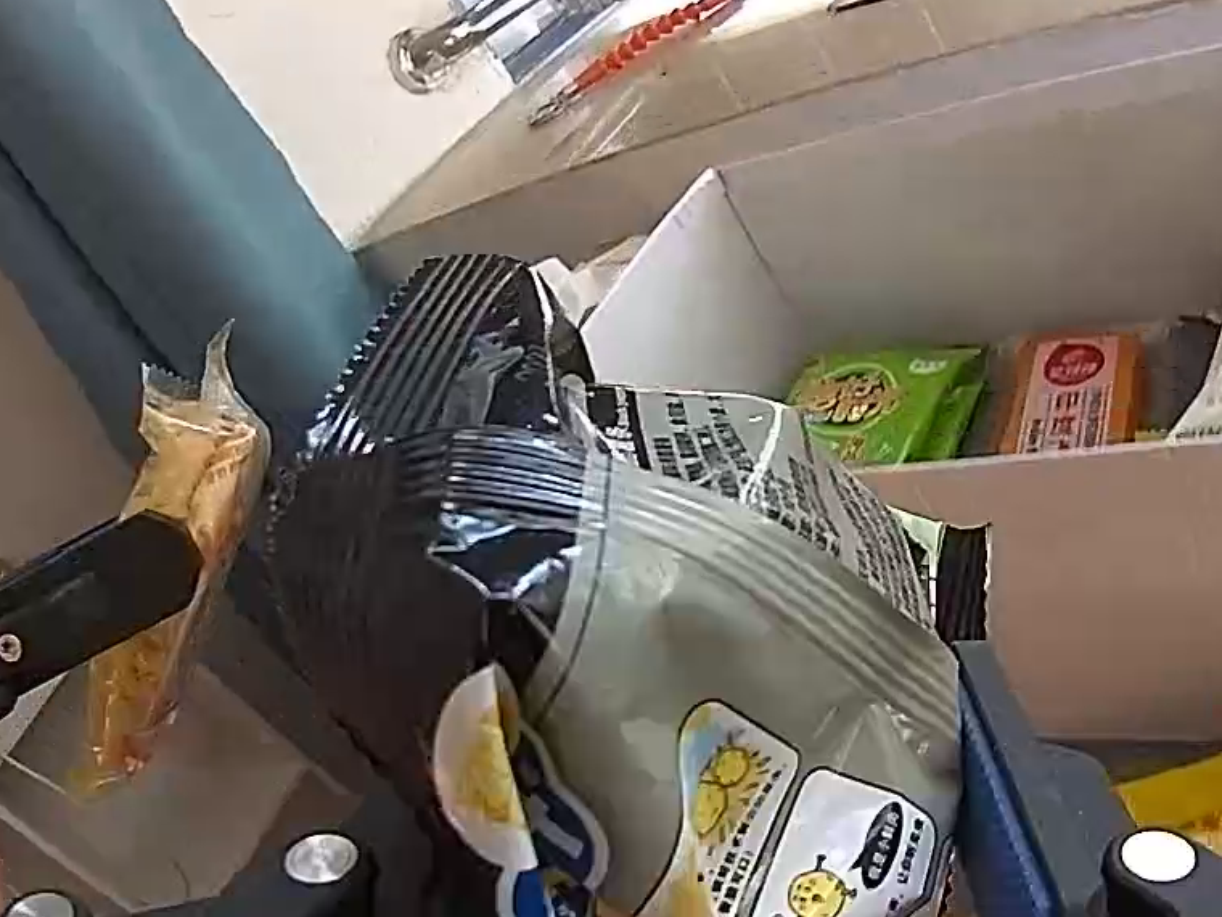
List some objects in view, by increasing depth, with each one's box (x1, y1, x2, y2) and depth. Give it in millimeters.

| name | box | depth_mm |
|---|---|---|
| orange snack package | [995, 333, 1143, 454] | 376 |
| green snack package | [789, 346, 984, 467] | 408 |

